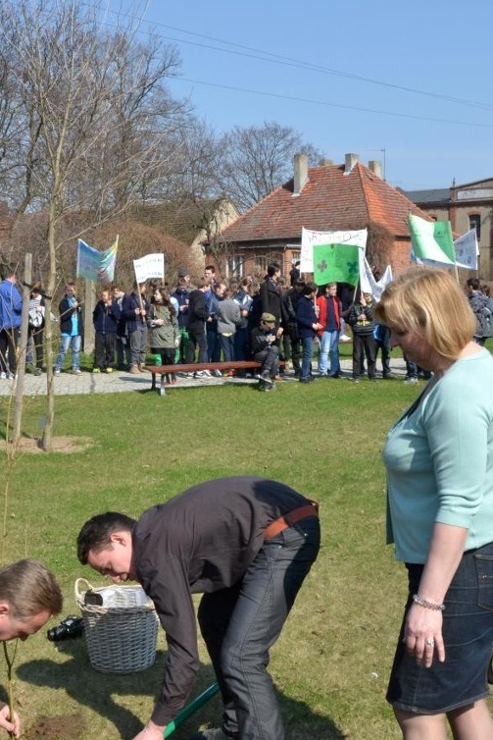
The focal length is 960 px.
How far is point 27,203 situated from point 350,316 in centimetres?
1669

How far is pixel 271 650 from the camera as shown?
209 inches

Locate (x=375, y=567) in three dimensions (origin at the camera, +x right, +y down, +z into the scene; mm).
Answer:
(886, 1358, 6683)

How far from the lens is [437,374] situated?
3.01 m

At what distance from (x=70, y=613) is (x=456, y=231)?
71.4 m

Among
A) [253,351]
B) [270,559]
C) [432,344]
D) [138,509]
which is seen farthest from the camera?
[253,351]

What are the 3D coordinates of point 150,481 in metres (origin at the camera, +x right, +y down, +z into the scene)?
(-0.92, 1.07, 9.19)

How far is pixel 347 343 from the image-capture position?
2513 centimetres

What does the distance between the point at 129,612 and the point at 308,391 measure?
1092cm

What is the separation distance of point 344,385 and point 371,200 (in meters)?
28.6

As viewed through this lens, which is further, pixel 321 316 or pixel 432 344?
pixel 321 316

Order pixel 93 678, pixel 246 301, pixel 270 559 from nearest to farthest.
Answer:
pixel 270 559, pixel 93 678, pixel 246 301

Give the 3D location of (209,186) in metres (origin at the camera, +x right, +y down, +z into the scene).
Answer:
(-2.02, -9.90, 51.92)

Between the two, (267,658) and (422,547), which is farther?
(267,658)

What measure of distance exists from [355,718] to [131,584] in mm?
1743

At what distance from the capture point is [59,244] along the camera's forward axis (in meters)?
13.6

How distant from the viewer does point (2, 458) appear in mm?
10413

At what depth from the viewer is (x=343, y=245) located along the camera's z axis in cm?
1845

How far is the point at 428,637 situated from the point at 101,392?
13422mm

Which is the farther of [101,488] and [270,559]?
[101,488]

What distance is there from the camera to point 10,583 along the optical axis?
3.41 m

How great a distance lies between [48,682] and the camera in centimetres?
499

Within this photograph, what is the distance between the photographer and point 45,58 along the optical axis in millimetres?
10169
